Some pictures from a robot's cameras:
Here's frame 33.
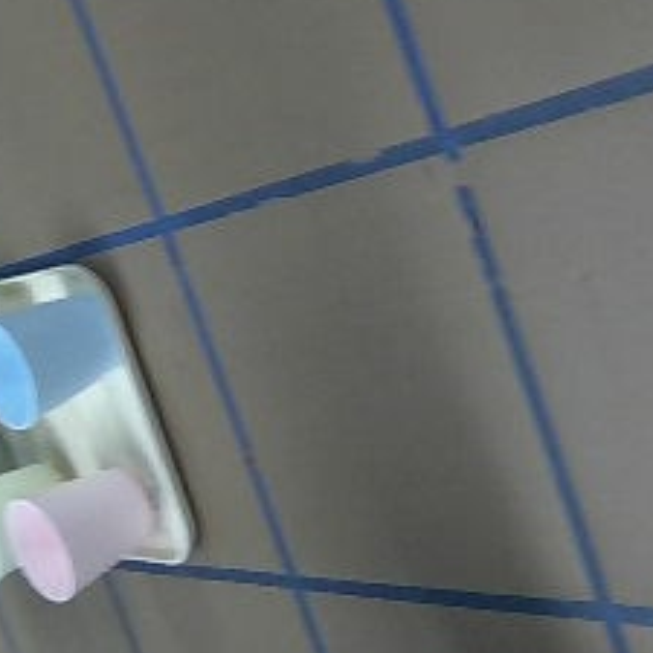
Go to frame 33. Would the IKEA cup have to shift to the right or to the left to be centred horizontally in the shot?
right
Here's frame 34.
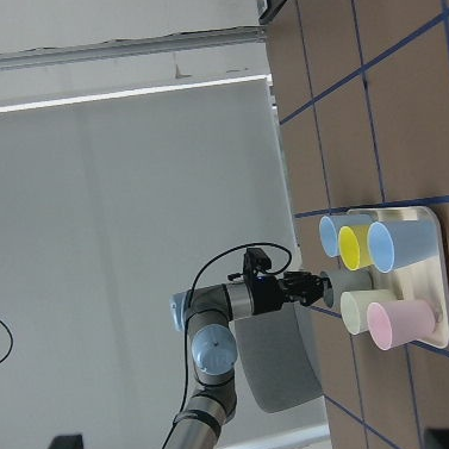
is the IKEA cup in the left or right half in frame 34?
right
